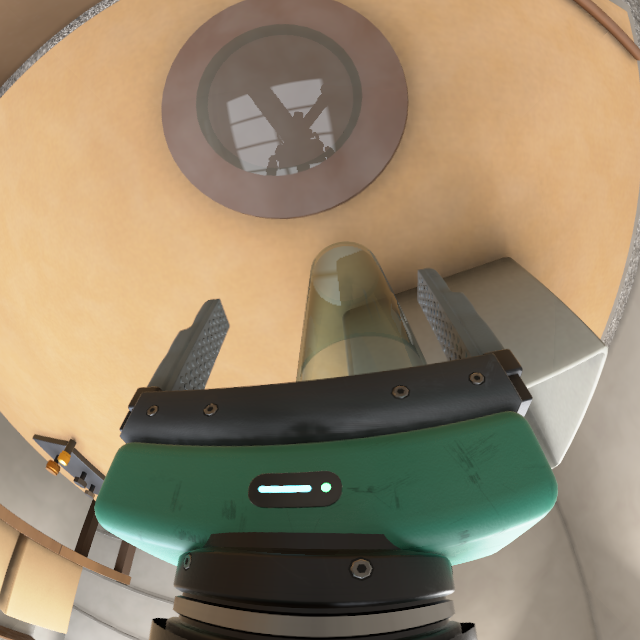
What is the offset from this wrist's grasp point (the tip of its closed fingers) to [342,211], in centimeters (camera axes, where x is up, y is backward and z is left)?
(8.5, -9.1, -2.1)

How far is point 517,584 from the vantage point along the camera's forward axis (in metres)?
1.284

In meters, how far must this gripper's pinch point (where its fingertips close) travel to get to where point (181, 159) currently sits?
0.165

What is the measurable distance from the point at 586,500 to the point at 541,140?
105.28 inches

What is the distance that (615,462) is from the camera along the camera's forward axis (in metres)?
1.125

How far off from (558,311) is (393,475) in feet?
0.732

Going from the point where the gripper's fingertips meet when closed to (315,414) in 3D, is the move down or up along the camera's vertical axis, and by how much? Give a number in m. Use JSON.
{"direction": "down", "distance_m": 0.035}

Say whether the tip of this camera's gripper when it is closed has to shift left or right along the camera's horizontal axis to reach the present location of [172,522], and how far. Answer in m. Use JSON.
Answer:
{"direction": "left", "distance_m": 0.030}

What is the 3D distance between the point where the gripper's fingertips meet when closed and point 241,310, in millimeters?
171

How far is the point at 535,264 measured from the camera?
0.277m

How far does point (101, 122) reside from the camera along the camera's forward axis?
191 millimetres

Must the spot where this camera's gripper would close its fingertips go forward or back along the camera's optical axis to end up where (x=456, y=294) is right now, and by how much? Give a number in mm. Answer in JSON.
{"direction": "back", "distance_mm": 39}

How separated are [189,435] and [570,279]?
1.386 feet

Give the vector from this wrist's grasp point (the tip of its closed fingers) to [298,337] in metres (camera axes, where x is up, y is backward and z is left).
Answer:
(-0.032, -0.169, 0.023)

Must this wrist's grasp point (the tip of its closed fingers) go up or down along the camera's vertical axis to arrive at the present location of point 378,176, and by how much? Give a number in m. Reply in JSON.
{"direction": "up", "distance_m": 0.104}

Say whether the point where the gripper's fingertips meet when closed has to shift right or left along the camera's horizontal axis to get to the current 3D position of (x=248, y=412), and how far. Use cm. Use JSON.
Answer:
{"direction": "left", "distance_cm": 1.8}

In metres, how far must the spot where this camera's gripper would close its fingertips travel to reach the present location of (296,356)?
0.194

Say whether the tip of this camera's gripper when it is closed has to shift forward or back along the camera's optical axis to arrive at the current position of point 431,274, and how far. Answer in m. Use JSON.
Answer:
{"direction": "back", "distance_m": 0.020}

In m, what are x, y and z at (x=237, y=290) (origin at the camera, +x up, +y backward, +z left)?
(0.031, -0.300, 0.085)

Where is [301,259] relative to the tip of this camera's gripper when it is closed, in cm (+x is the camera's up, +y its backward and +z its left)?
(4.6, -11.7, 1.7)
